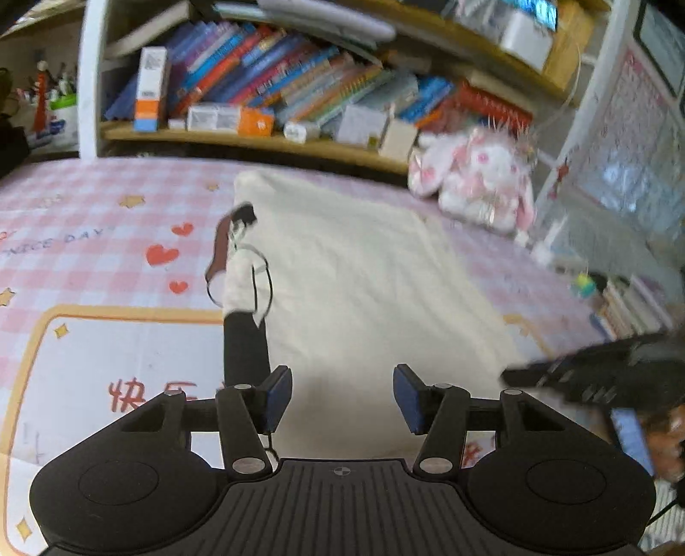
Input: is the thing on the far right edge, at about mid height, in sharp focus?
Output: no, the dark thing over there is blurry.
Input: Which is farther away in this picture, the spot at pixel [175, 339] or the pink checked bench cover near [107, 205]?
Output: the pink checked bench cover near [107, 205]
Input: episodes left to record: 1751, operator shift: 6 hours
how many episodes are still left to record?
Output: there are 1751 episodes left to record.
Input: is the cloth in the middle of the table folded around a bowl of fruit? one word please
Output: no
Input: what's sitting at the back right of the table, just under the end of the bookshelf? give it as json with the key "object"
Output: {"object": "pink and white plush toy"}
